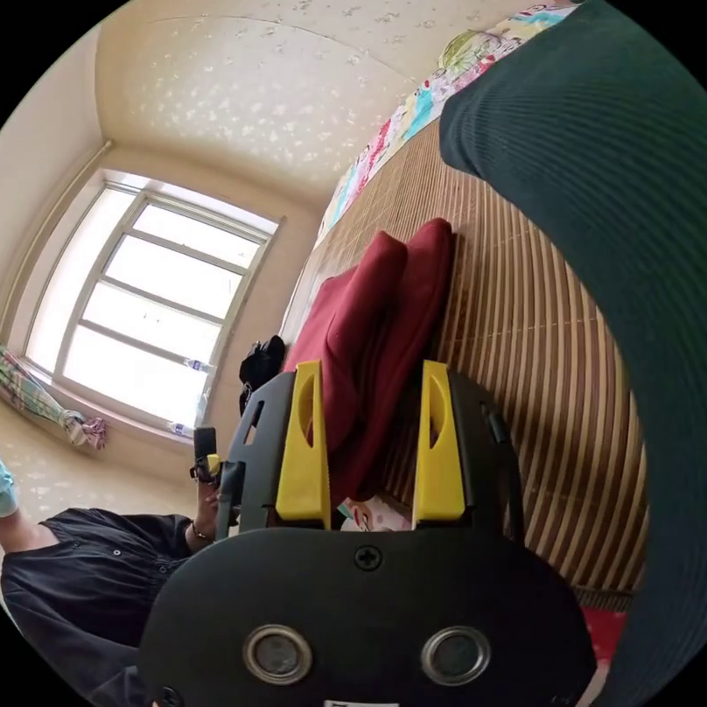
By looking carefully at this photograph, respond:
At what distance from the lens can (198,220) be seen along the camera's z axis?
64.05 inches

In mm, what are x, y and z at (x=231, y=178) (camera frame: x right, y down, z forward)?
(-987, -1401, 1553)

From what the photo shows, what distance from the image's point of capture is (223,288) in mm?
1683

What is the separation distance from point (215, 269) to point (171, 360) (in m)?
0.738

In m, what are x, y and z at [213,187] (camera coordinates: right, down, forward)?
(-1.099, -1.296, 1.505)

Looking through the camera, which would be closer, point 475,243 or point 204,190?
point 475,243

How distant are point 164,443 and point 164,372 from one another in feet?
1.606

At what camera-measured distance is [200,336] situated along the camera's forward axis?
1.579 metres

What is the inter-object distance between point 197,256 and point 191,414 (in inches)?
45.99

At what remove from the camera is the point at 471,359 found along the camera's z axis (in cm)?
17.9

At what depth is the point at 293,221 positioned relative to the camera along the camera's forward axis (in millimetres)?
1752

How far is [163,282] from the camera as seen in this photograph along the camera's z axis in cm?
149.8

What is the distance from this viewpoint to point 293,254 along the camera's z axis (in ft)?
5.708

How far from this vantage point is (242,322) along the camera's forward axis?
1587 mm

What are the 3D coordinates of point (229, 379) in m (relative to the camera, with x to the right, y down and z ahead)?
(-0.834, 0.163, 1.531)

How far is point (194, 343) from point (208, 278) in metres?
0.496

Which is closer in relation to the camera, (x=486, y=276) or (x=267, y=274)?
(x=486, y=276)

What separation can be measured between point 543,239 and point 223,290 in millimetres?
1939

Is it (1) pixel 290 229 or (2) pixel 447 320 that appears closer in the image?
(2) pixel 447 320

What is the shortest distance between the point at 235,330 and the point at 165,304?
0.611 meters

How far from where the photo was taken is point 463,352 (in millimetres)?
188
